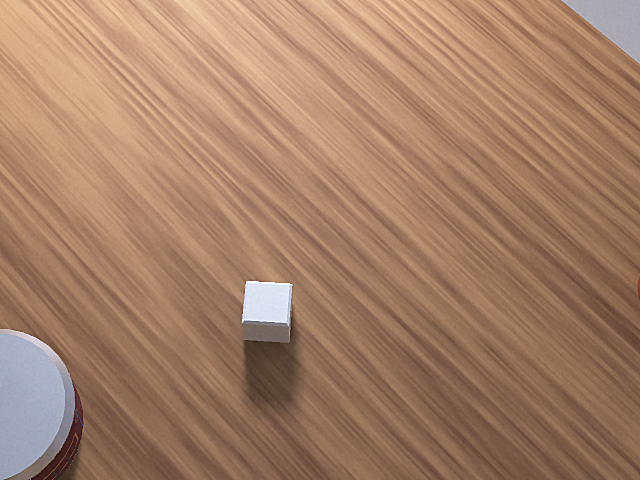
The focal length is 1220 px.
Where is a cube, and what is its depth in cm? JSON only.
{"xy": [267, 311], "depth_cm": 62.7}
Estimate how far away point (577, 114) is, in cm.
71.5
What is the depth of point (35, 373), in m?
0.598
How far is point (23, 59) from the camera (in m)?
0.726
